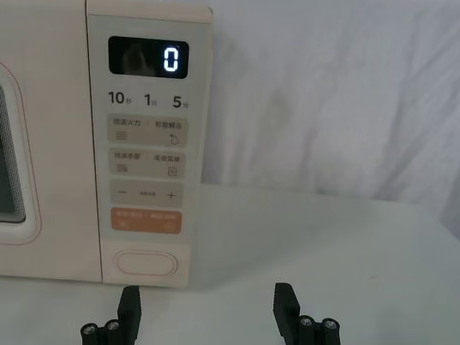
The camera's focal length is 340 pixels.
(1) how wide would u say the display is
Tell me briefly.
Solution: 1.0 inches, roughly.
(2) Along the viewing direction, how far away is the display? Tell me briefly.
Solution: 9.7 inches from the camera.
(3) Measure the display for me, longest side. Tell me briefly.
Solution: 2.3 inches, roughly.
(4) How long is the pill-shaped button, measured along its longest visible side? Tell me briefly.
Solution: close to 2.5 inches
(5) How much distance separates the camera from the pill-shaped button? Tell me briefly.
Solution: 13.5 inches or so.
